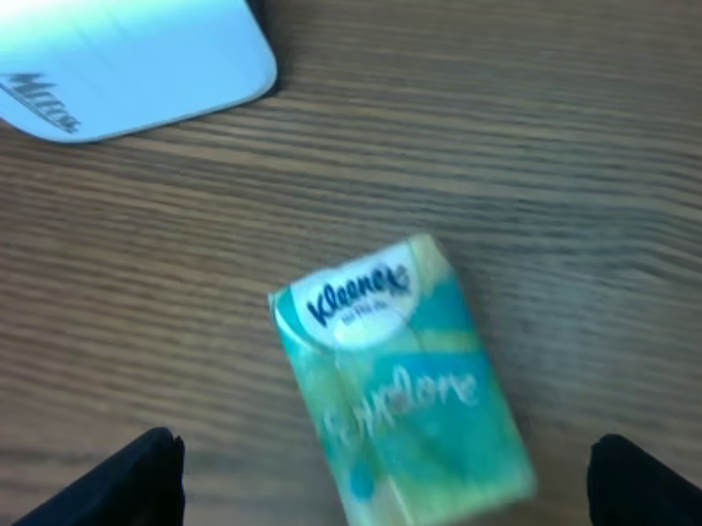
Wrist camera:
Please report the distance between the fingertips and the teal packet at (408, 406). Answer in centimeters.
5.6 centimeters.

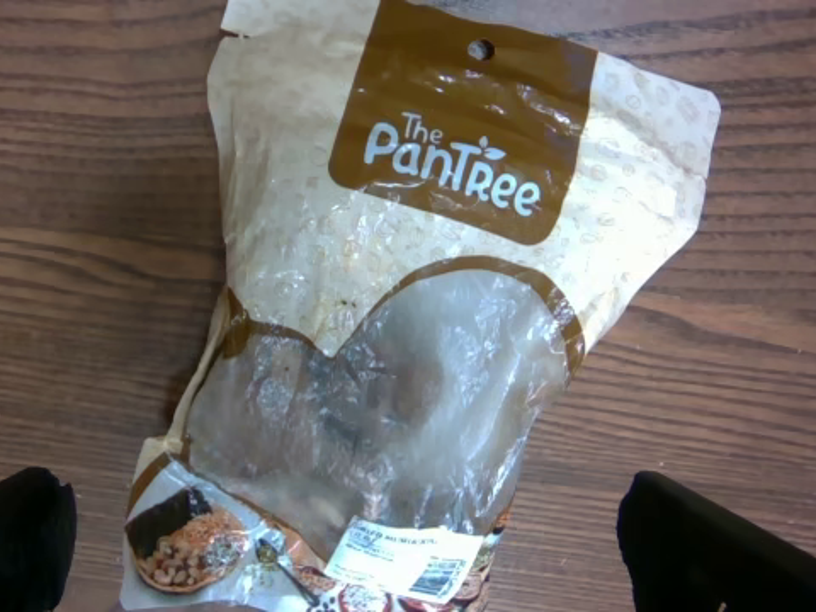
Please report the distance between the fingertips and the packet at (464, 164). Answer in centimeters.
10.7 centimeters.

